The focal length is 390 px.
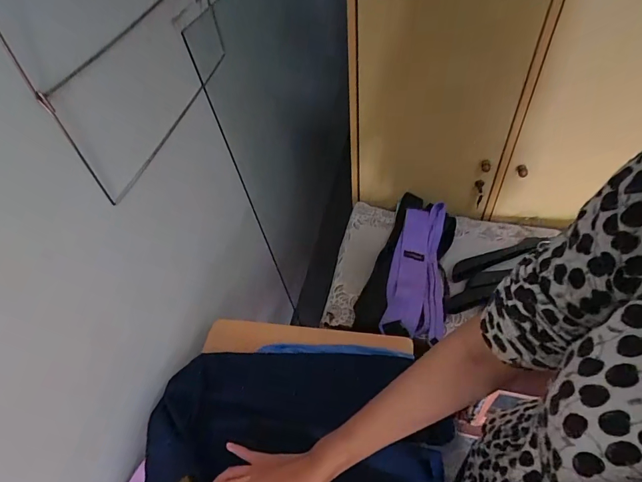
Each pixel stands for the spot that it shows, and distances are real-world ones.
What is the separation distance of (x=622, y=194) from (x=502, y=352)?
0.173 metres

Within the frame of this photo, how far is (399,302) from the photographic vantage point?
83.8cm

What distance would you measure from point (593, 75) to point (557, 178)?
242 millimetres

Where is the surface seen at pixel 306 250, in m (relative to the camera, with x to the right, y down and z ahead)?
(-0.048, 0.031, 1.247)

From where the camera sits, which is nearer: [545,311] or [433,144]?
[545,311]

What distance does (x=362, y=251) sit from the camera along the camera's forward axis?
3.349 ft

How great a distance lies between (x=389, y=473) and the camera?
0.533 metres

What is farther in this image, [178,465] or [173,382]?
[173,382]

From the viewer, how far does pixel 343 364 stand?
0.674 metres

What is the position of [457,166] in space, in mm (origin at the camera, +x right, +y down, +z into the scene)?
(379, -206, 1083)

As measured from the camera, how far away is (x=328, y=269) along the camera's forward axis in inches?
51.26

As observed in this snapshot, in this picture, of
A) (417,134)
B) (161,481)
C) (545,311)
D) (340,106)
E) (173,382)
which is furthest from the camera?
(340,106)

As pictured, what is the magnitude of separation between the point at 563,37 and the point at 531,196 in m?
0.383

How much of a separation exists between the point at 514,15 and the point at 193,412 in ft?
2.696

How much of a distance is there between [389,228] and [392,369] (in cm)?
46.7

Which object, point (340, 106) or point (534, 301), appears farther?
point (340, 106)

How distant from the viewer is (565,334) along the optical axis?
290 millimetres

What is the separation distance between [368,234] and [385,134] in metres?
0.283

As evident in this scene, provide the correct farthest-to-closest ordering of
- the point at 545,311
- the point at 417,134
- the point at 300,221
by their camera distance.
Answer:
1. the point at 300,221
2. the point at 417,134
3. the point at 545,311

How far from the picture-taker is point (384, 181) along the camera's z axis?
3.560 ft

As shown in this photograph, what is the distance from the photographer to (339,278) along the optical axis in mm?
940

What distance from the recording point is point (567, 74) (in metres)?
0.831

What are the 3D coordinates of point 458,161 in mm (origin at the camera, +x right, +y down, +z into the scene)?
(374, -216, 1060)
